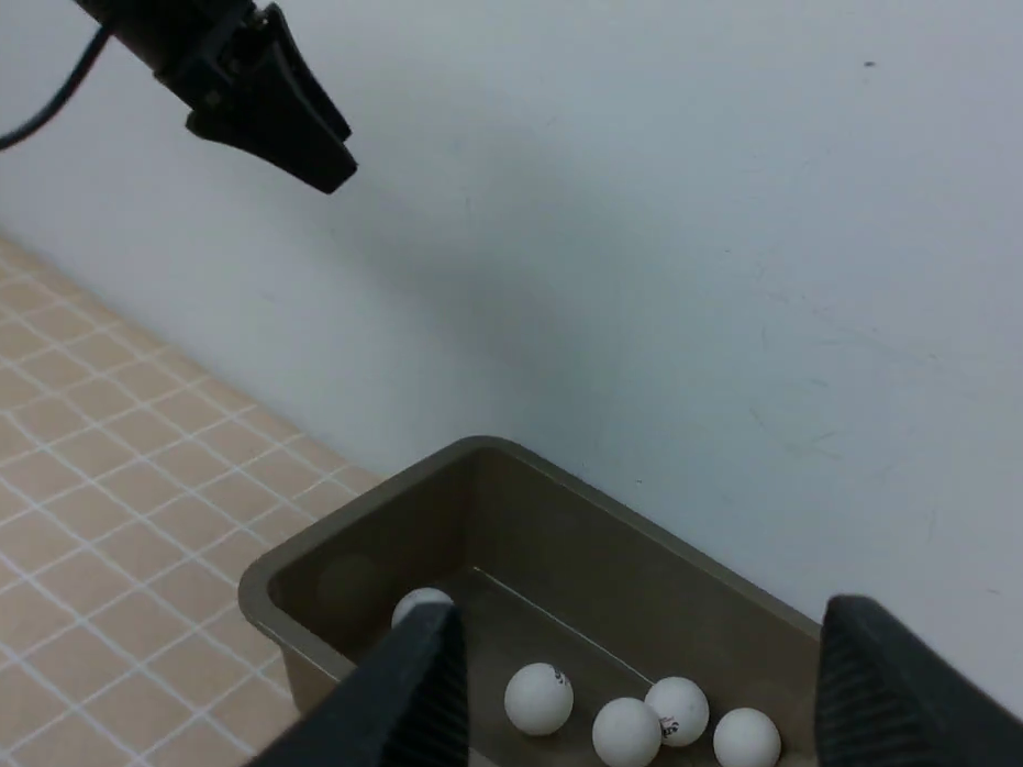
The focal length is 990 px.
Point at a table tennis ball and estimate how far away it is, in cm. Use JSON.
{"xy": [540, 685], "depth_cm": 58.5}
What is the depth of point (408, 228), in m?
0.664
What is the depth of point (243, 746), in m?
0.539
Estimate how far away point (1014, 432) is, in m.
0.515
